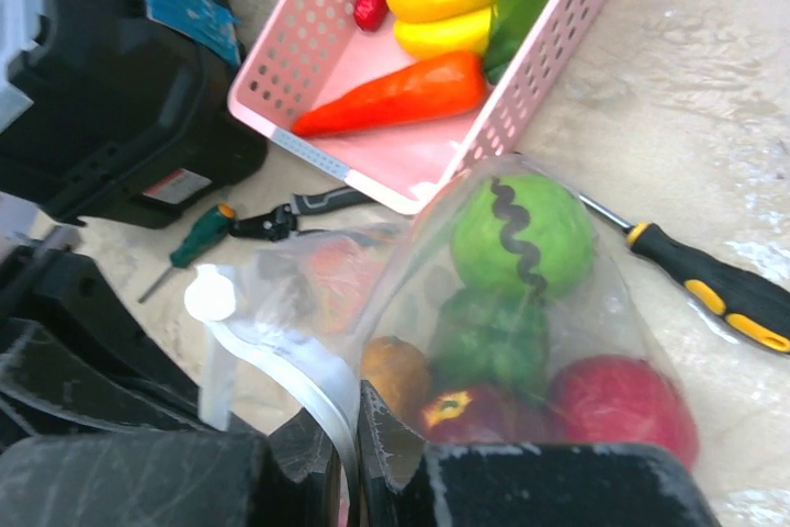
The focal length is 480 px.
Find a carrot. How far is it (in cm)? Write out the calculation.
Position in the image: (433, 90)
Endpoints: (381, 77), (394, 124)
Span in pixels = sqrt((394 - 381)^2 + (124 - 77)^2) = 49 px
Actual span ≈ 3.7 cm
Distance = focal length * actual span / span in pixels = 480 * 3.7 / 49 = 36.2 cm
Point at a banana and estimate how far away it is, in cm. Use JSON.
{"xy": [431, 38], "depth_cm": 35.8}
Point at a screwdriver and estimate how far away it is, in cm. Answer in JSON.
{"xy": [207, 233], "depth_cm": 46.4}
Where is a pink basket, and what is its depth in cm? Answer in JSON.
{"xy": [315, 57], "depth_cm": 42.4}
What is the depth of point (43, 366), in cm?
15.6
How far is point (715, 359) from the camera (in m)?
0.270
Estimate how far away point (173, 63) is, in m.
0.350
